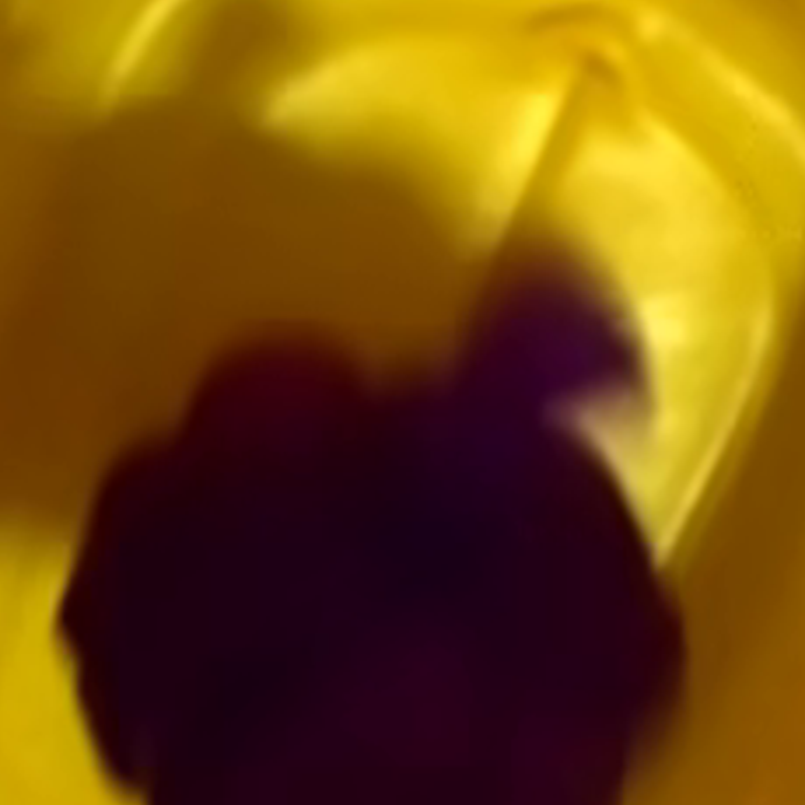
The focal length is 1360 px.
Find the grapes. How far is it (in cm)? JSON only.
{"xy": [376, 698], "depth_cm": 20.8}
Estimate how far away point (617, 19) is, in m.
0.185
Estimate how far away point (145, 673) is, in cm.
20.8
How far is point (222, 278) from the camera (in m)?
0.200
